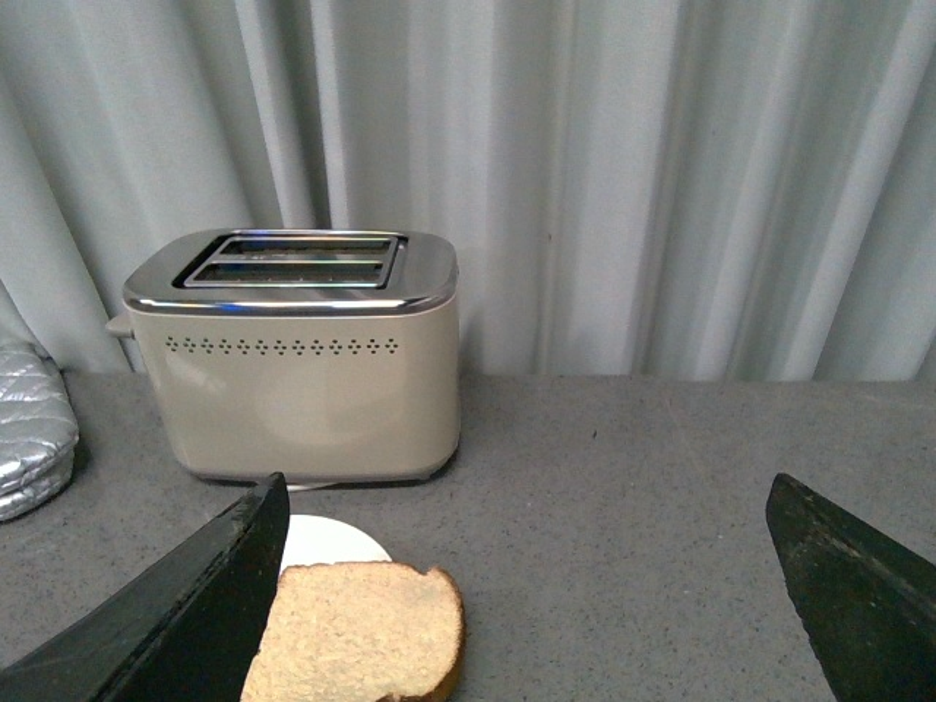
Query: To reach the bread, how far do I go left or right, up or down, forward or back?
(A) 7.7 centimeters right, 25.9 centimeters down, 15.1 centimeters forward
(B) 7.7 centimeters left, 25.9 centimeters down, 15.1 centimeters forward
(C) 7.7 centimeters left, 25.9 centimeters up, 15.1 centimeters forward
(D) 7.7 centimeters right, 25.9 centimeters up, 15.1 centimeters forward
Result: (B) 7.7 centimeters left, 25.9 centimeters down, 15.1 centimeters forward
Query: For the next grasp on the toaster, shift left or shift right?
(A) right
(B) left
Result: (B) left
Query: After a 20 centimeters push forward along its pointing axis, is the end effector still shy of the toaster?
(A) Yes
(B) No
Result: (A) Yes
